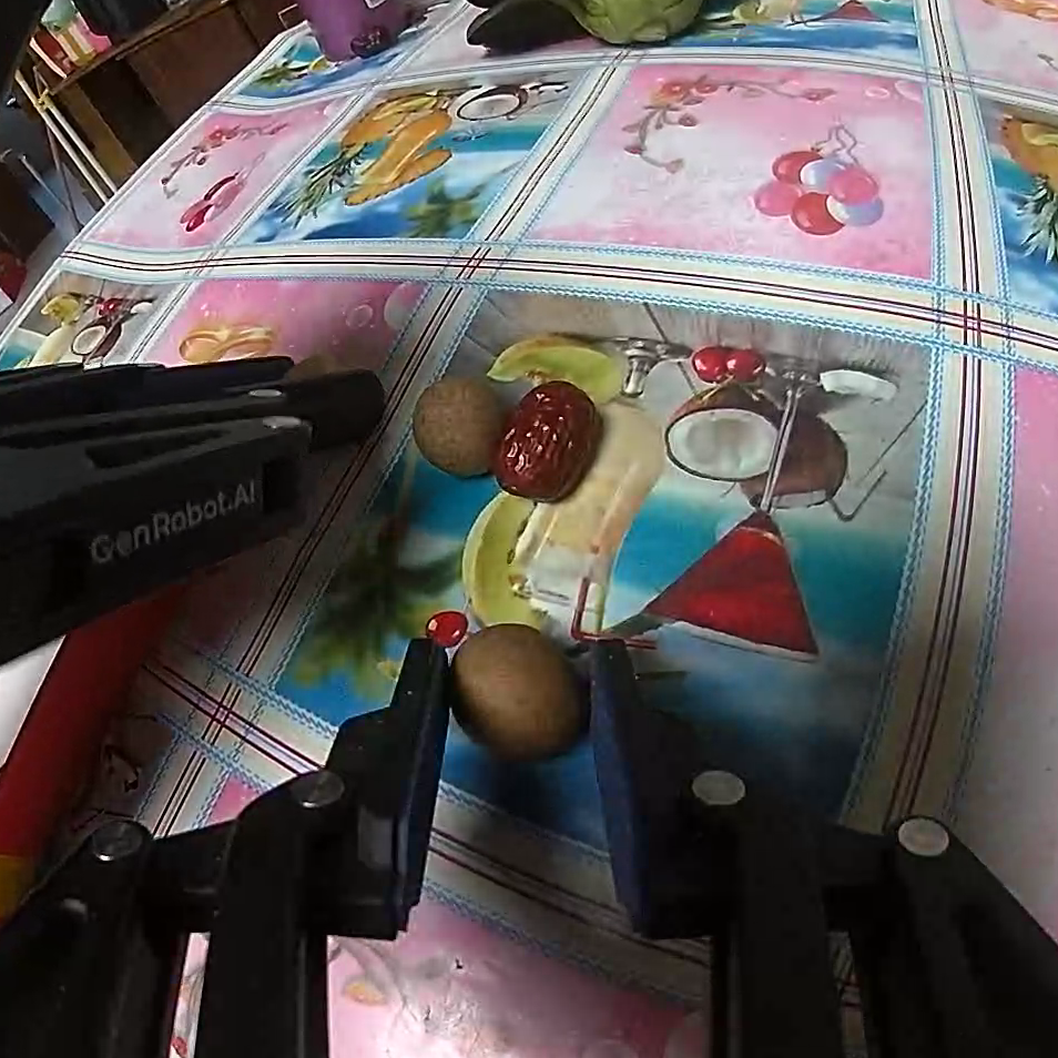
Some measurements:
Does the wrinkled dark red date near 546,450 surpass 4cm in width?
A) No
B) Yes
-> A
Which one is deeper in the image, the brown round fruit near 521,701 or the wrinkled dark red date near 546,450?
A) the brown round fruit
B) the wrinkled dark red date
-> B
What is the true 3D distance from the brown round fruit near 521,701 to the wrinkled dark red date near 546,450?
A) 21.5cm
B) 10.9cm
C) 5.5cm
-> C
